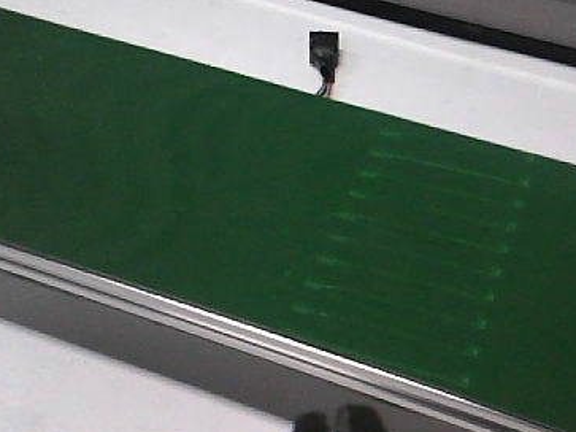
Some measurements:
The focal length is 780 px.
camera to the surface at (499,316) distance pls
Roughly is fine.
32 cm
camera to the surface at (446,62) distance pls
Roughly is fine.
54 cm
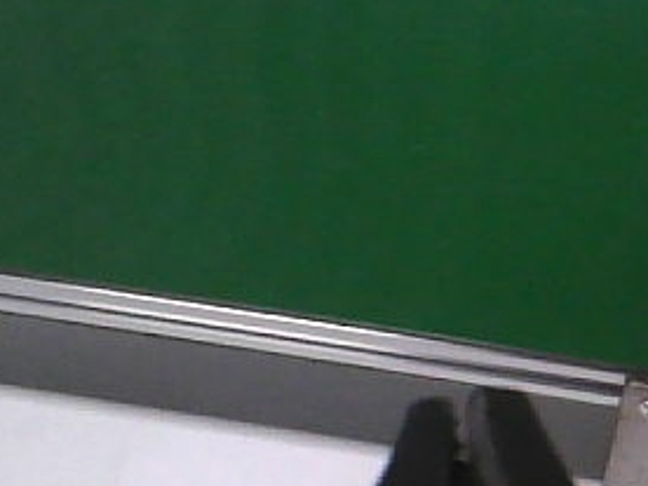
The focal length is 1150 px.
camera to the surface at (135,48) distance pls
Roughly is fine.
38 cm
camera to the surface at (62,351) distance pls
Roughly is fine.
36 cm
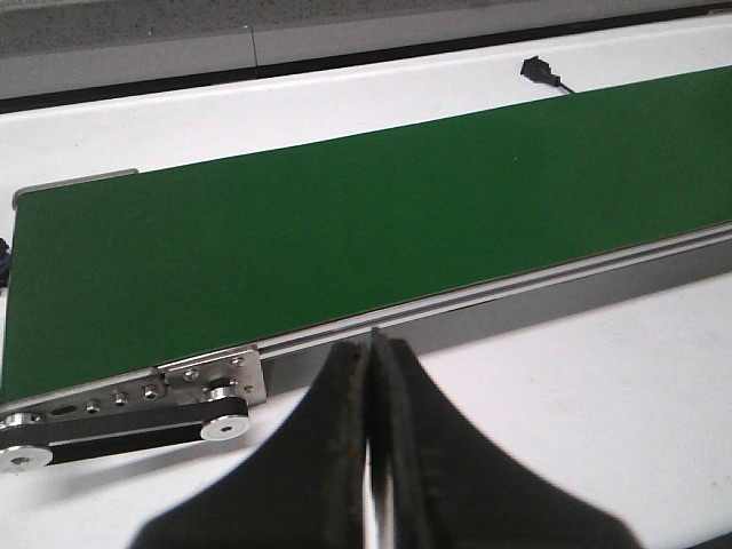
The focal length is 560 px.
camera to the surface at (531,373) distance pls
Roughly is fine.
37 cm
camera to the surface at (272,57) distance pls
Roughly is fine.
56 cm
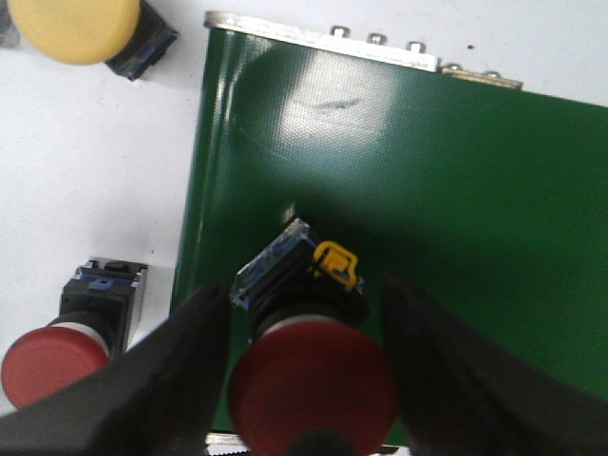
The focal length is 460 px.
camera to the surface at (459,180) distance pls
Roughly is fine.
17 cm
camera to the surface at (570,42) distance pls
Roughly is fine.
23 cm
